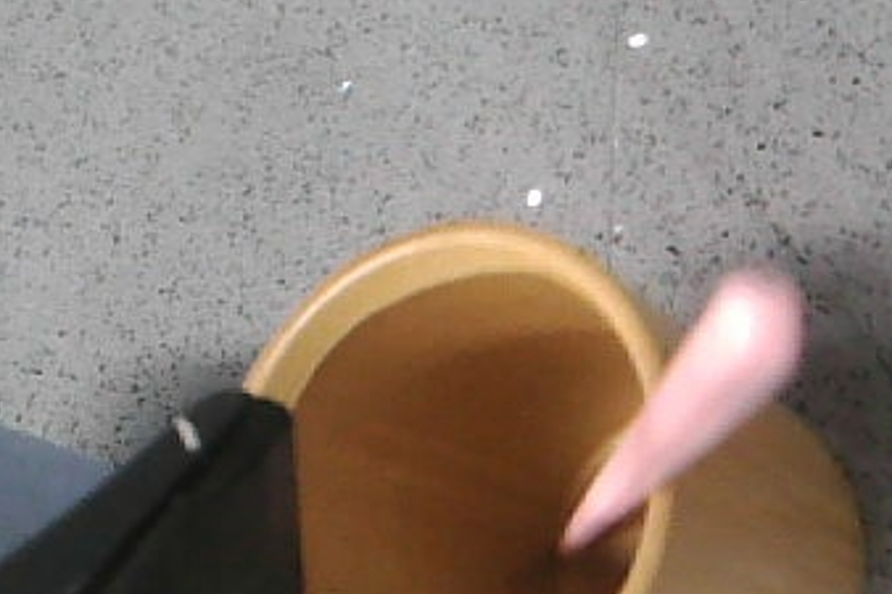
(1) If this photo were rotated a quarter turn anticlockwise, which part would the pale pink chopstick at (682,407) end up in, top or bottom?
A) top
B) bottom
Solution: A)
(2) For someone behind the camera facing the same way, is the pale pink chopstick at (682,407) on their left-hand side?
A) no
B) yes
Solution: A)
